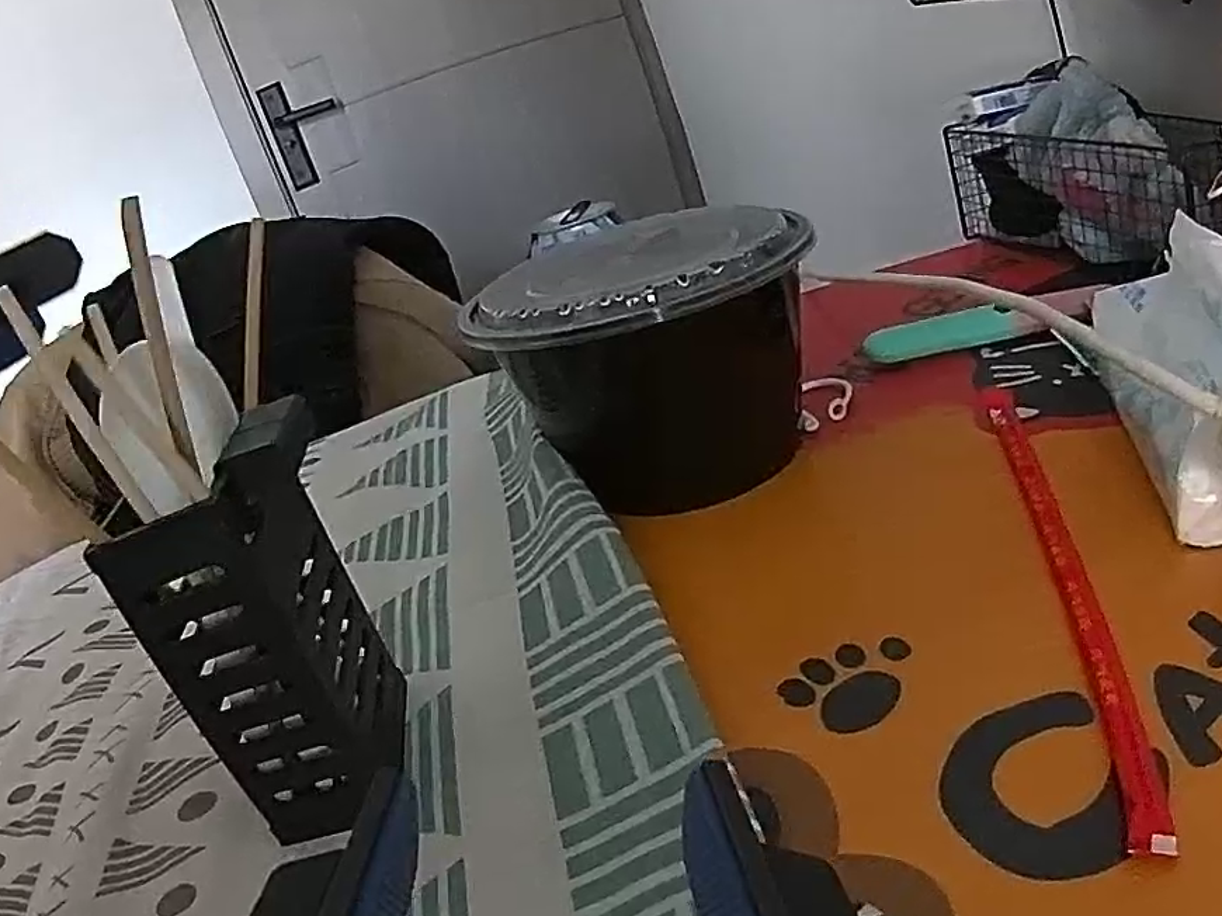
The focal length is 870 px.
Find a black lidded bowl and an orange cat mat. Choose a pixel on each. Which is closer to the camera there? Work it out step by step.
Black lidded bowl: pixel (656, 360), depth: about 33.3 cm
Orange cat mat: pixel (965, 641), depth: about 25.9 cm
Compare the depths: 25.9 < 33.3
Closer: orange cat mat
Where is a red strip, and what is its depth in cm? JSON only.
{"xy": [1078, 613], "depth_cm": 24.3}
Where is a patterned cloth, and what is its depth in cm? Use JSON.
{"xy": [530, 767], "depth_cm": 26.6}
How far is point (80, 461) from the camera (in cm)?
68.2
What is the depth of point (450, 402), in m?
0.584
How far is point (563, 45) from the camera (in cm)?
154.1
